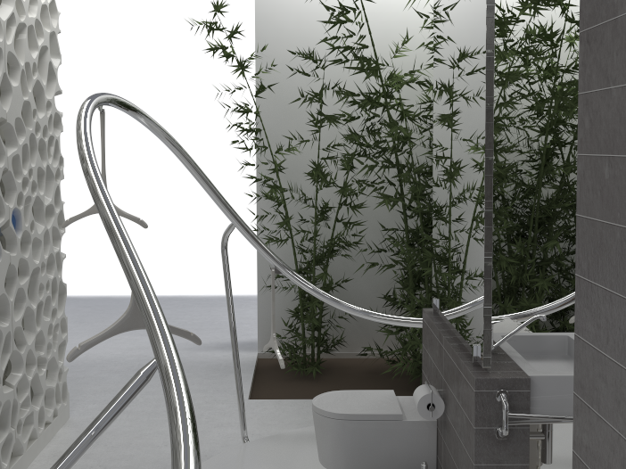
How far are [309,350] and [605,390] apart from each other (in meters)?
5.49

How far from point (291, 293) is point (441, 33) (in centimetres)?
375

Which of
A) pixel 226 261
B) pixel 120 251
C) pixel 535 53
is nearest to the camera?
pixel 120 251

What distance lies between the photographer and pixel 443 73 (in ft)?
11.7

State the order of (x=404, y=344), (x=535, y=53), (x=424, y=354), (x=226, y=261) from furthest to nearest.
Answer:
(x=404, y=344)
(x=535, y=53)
(x=226, y=261)
(x=424, y=354)

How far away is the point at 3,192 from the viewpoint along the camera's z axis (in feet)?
14.5

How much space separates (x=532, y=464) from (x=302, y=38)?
427 centimetres

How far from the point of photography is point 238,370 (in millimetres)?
4766

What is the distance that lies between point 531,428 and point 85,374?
397 centimetres

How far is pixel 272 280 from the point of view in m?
4.81

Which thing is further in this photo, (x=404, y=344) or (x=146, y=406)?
(x=404, y=344)

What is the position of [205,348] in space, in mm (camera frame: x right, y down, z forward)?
(-973, 1026, 7190)

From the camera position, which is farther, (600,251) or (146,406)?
(146,406)

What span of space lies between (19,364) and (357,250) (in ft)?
10.8

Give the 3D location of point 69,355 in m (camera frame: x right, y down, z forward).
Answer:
(-0.71, 0.35, 2.31)

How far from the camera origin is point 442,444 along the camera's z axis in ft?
11.5

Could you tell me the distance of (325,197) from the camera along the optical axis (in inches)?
271

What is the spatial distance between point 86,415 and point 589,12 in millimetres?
4625

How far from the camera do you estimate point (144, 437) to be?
16.4 ft

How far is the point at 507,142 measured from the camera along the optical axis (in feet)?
20.6

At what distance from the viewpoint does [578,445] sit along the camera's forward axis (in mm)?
1792

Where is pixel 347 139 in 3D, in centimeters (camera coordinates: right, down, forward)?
(26, -73, 605)

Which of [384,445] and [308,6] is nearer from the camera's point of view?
[384,445]
